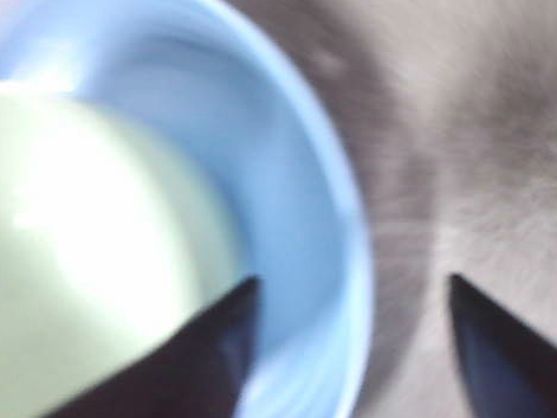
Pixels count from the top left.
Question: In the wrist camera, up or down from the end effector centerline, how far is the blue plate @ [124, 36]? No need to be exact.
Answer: 45 mm up

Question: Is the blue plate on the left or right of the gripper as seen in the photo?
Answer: left

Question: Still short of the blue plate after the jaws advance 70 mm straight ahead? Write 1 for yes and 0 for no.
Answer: 1

